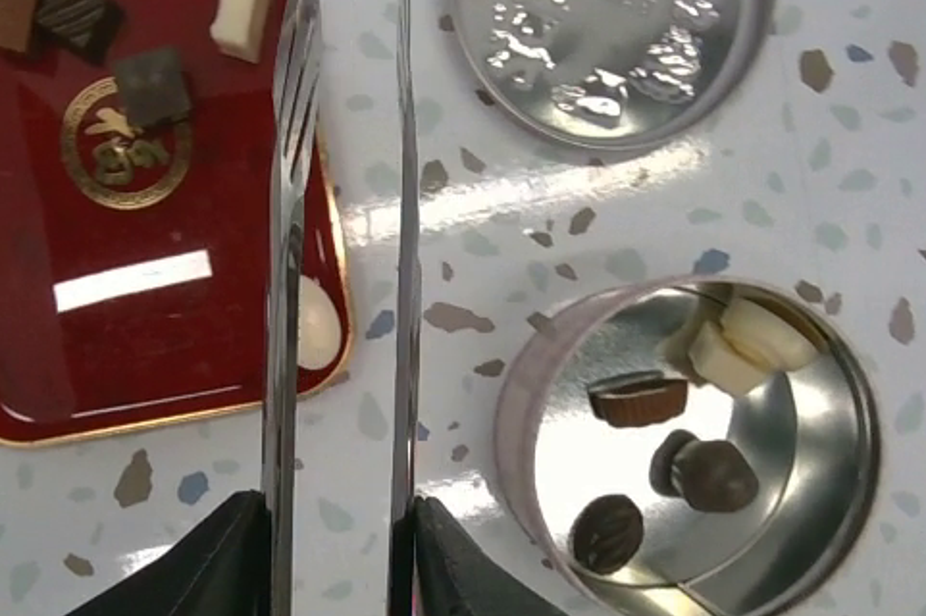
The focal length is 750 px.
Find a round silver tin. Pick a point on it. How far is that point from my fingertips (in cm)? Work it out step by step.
Where the fingertips would meet: pixel (336, 509), depth ~ 14.8 cm
Round silver tin: pixel (607, 27), depth ~ 32.0 cm
Ahead = object depth - fingertip depth = 32.0 - 14.8 = 17.2 cm
Right of the fingertips ~ 10.7 cm
Down from the fingertips ~ -17.8 cm
Distance = sqrt(ahead**2 + right**2 + down**2) = sqrt(17.2**2 + 10.7**2 + (-17.8)**2) = 27.0 cm
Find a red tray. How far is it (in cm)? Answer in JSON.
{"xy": [99, 307], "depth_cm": 32.0}
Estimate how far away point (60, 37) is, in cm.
29.9
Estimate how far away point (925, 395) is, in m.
0.339
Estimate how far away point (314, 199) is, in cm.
31.4
